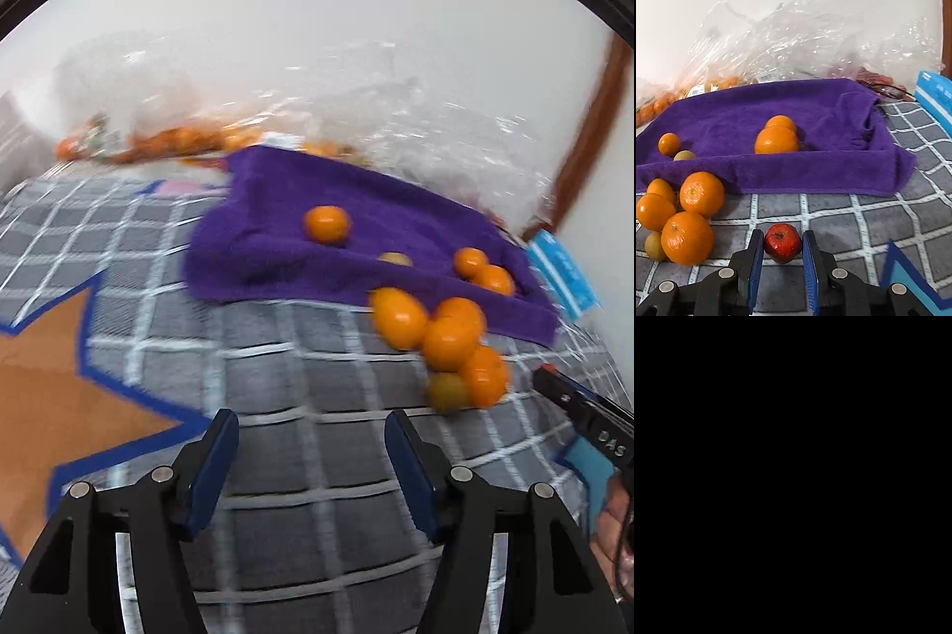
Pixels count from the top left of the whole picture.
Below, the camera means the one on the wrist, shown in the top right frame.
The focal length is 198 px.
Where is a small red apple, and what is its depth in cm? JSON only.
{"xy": [781, 247], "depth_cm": 10.3}
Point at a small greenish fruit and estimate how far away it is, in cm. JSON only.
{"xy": [654, 246], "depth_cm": 12.7}
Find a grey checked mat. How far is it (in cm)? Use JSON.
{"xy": [939, 192], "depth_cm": 13.8}
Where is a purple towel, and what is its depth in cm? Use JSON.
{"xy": [730, 118], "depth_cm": 28.8}
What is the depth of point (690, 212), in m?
0.136
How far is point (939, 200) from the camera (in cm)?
13.2
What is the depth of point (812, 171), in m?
0.156
